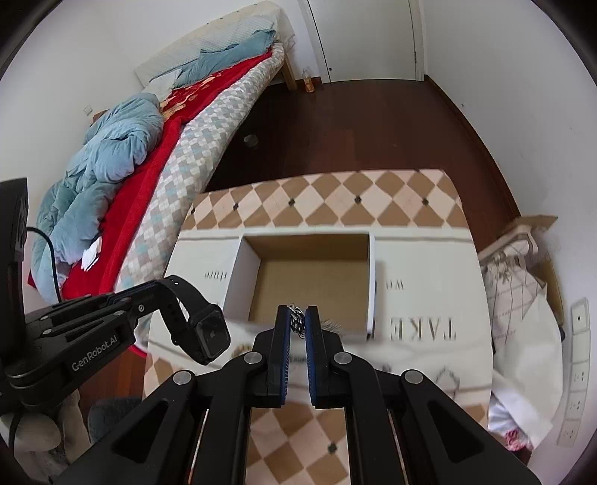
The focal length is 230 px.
range to the spot at pixel (364, 146) = 43.3 in
the spot at pixel (379, 212) range from camera = 14.2 in
range delta the spot at pixel (398, 110) minus the spot at pixel (456, 278) = 36.9 in
distant one of the spot at pixel (249, 373), the spot at pixel (458, 189) = The spot at pixel (458, 189)
the spot at pixel (155, 201) z distance from camera = 20.9 in
the spot at pixel (398, 110) to the spot at pixel (364, 146) dist = 20.1 in
Distance (the spot at pixel (456, 278), the spot at pixel (379, 212)) = 6.5 in
